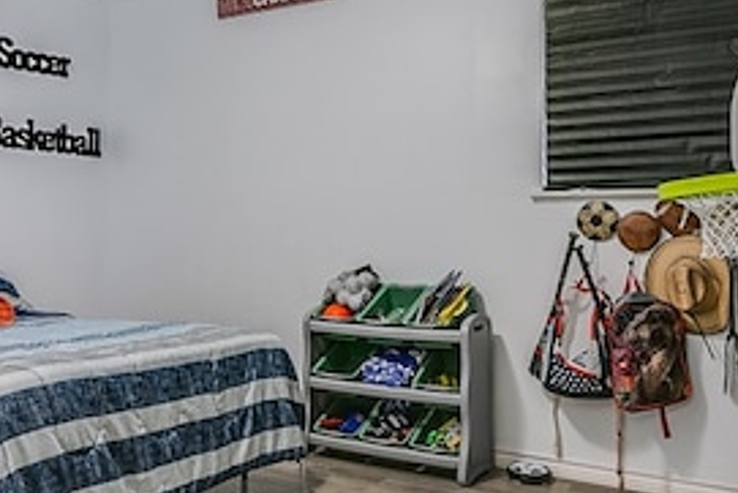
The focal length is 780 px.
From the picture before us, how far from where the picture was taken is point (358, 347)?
3905mm

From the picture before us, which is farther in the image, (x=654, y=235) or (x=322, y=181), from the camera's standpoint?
(x=322, y=181)

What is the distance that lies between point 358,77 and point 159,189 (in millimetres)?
1438

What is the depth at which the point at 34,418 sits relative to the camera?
204 cm

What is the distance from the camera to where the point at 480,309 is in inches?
144

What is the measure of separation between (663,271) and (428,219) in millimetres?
1059

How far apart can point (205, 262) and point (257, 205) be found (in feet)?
1.58

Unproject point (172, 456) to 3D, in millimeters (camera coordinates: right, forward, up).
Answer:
(-643, 2489, -675)

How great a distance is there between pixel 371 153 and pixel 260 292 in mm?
1002

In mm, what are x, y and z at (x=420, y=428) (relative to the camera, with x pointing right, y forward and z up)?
(214, 3545, -809)

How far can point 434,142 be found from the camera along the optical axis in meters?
3.77

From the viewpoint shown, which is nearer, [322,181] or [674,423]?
[674,423]

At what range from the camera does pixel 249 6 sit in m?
4.21

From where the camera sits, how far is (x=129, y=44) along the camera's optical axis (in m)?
4.65

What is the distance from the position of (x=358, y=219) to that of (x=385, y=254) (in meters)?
0.23

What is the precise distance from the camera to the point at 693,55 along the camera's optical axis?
3.25m

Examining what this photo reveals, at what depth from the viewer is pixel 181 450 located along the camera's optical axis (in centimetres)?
253

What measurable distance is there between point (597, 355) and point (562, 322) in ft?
0.64

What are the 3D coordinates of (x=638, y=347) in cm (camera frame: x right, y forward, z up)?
(102, 314, -38)

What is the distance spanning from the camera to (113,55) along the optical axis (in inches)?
186

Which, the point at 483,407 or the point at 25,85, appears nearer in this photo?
the point at 483,407
